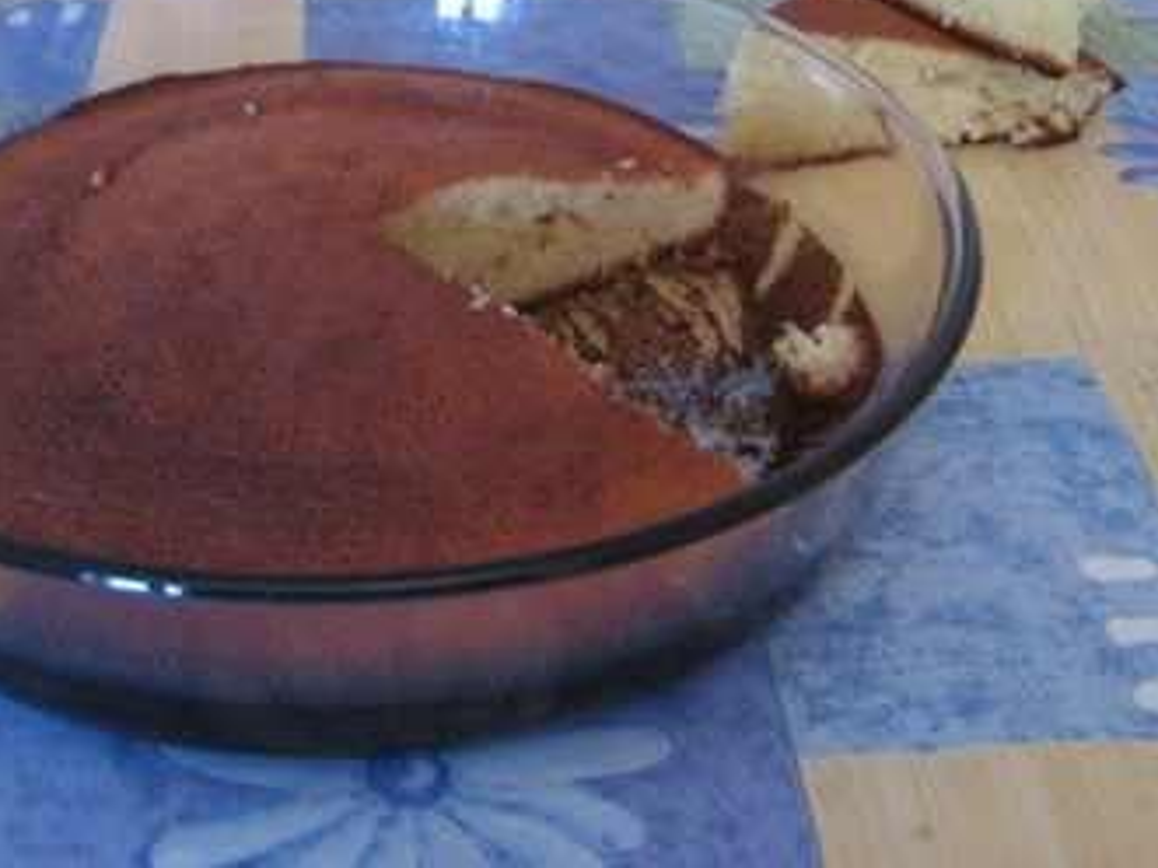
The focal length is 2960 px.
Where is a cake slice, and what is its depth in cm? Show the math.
Pixel: (900, 68)
Endpoints: (729, 82), (1110, 92)
Size in the image = √((1110 - 729)² + (92 - 82)²) = 381 px
Physical size ≈ 10.6 cm
Distance = focal length · physical size / size in the image = 2960 · 10.6 / 381 = 82.4 cm
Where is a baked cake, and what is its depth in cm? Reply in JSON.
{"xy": [327, 330], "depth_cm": 66.9}
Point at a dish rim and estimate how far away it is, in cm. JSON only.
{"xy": [337, 589], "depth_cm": 56.2}
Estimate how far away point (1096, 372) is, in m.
0.72
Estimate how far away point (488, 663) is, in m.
0.59
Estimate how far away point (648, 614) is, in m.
0.60
